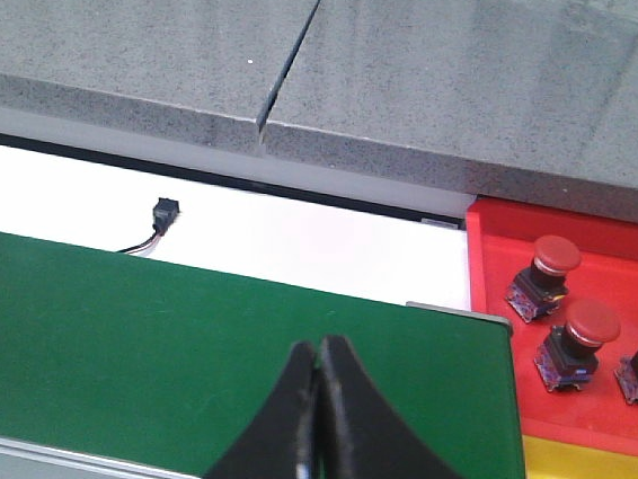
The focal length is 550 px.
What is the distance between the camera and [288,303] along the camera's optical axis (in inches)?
15.74

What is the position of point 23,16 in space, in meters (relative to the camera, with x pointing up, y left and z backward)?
(0.250, 0.332, -0.622)

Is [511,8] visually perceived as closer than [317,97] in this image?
No

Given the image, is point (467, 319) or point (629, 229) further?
point (629, 229)

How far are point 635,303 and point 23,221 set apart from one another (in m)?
0.583

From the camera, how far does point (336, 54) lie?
2.080ft

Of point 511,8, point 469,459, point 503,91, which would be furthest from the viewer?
point 511,8

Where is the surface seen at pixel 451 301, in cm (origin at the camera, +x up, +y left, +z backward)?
(-5.7, -12.2, -51.2)

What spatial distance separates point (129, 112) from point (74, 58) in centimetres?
9.5

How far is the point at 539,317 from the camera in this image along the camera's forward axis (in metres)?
0.498

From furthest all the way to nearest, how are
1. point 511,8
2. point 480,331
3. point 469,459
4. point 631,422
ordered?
point 511,8, point 631,422, point 480,331, point 469,459

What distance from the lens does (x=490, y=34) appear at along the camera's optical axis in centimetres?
71.8

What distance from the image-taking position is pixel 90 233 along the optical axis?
1.734 feet

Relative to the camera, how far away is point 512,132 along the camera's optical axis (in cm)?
55.0

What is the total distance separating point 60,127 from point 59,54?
7.4 cm

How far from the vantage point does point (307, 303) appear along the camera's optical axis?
1.318 ft

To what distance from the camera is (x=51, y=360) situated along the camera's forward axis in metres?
0.351

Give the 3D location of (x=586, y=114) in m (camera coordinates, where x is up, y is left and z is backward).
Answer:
(0.132, -0.283, -0.592)

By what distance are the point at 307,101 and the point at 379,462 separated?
0.511m

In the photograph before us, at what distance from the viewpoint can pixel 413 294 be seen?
0.514 meters

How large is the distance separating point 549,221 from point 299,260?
0.249 metres

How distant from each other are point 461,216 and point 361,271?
12.9 cm

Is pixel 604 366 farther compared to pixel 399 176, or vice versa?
pixel 399 176
